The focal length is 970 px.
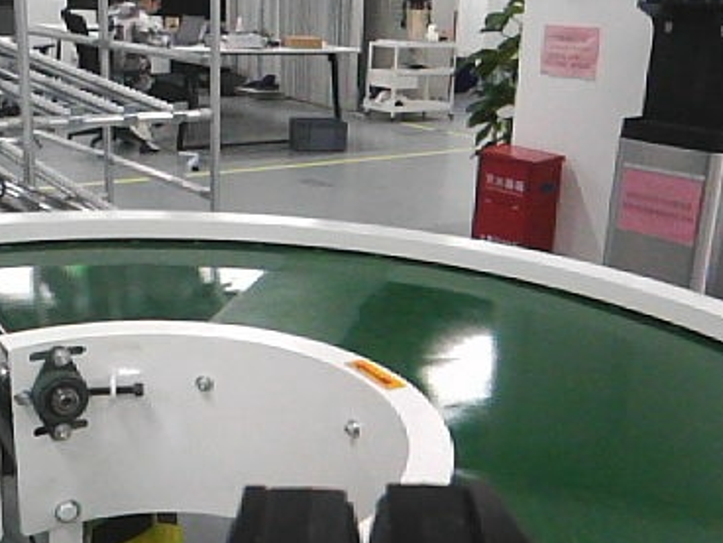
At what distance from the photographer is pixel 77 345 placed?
105.9cm

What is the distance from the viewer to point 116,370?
1075 mm

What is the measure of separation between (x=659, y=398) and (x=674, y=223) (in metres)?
2.101

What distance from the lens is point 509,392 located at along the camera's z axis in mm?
1066

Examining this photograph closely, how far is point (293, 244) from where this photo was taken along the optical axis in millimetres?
1580

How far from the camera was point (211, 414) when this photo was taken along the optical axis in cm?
109.5

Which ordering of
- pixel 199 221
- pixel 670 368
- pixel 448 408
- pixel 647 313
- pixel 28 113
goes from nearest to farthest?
pixel 448 408 → pixel 670 368 → pixel 647 313 → pixel 199 221 → pixel 28 113

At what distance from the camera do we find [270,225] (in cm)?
159.3

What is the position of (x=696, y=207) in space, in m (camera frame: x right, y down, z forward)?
(1.025, -0.195, 2.985)

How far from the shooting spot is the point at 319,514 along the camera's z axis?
0.361ft

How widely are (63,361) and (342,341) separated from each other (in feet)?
1.090

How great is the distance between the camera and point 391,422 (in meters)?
0.917

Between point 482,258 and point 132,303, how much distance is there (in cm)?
53.8

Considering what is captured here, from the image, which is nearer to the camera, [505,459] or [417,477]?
[417,477]

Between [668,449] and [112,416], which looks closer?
[668,449]

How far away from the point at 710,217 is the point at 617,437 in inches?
85.59

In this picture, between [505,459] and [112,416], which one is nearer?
[505,459]

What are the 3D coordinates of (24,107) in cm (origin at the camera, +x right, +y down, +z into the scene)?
(-78.7, -38.3, 227.3)

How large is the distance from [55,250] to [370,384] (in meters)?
0.727

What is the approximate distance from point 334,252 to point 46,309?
0.486m

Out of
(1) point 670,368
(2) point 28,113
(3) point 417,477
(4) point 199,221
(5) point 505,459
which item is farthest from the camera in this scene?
(2) point 28,113

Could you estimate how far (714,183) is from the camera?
2.935 meters

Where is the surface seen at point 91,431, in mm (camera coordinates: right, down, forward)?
(-304, 180, 1083)
